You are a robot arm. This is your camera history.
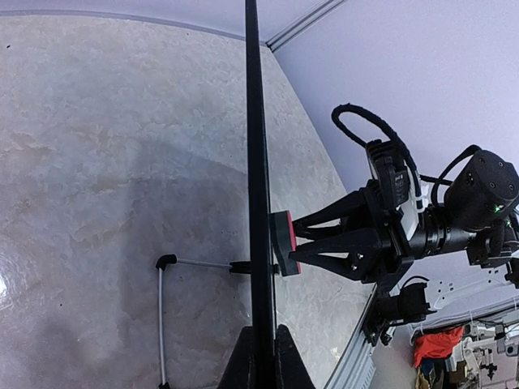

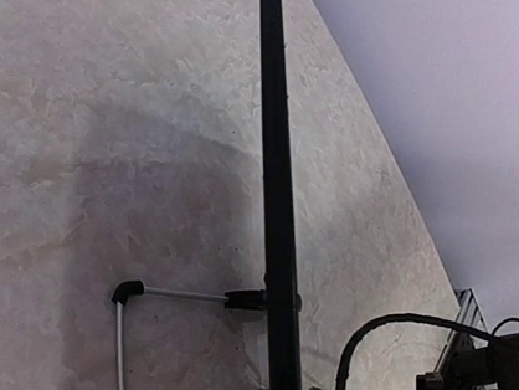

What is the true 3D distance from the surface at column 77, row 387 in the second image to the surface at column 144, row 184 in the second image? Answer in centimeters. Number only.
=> 16.8
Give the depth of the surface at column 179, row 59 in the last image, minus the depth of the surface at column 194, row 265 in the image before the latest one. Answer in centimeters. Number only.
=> 10.2
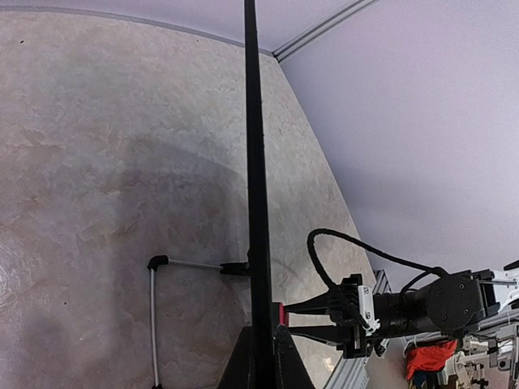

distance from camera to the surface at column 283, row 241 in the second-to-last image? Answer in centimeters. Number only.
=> 8.4
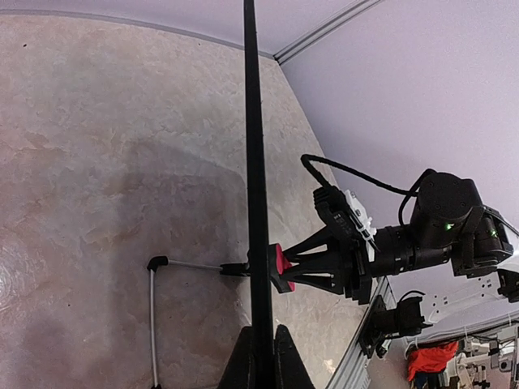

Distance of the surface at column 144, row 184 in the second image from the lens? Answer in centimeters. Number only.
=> 34.9
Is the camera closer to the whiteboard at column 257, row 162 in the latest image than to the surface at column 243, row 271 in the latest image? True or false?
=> true
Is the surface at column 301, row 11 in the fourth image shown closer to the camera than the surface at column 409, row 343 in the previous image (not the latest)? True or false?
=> true
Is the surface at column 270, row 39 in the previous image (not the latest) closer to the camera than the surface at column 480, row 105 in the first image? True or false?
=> false
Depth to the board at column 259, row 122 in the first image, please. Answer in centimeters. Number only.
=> 9.8
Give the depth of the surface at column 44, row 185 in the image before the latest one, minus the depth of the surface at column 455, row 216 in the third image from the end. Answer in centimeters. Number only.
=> -53.7
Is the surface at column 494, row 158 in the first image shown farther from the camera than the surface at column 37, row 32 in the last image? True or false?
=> false
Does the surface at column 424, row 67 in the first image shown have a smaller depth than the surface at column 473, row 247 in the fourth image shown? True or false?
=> false
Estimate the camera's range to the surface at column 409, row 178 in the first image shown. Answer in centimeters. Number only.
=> 19.2
